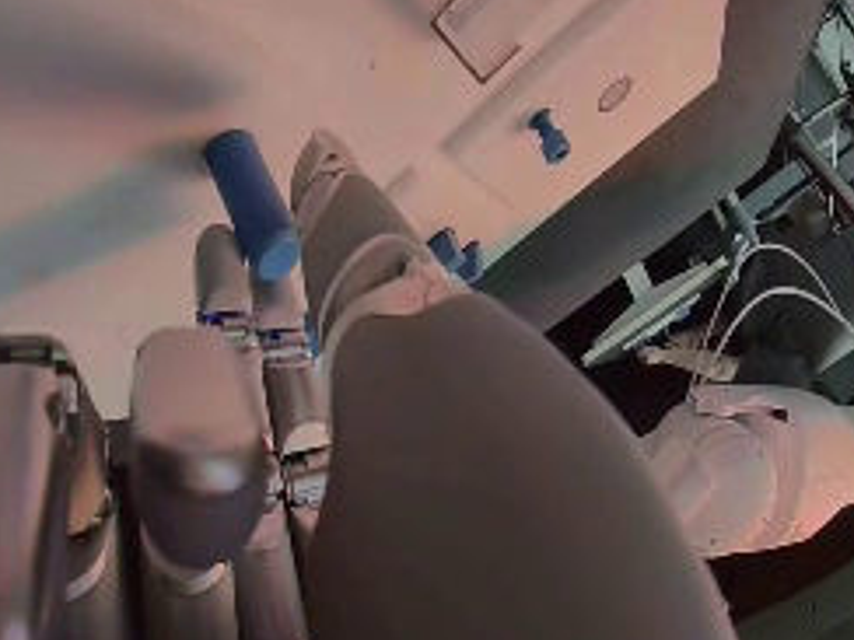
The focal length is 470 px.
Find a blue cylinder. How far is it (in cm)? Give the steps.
Pixel: (260, 218)
Opposite edges: (226, 135), (282, 275)
Size in the image = √((282 − 226)² + (275 − 135)²) = 151 px
Real size ≈ 4.0 cm
Depth = focal length × real size ÷ size in the image = 470 × 4.0 ÷ 151 = 12.5 cm
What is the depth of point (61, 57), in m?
0.089
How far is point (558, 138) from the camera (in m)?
0.196
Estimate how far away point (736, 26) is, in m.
0.216
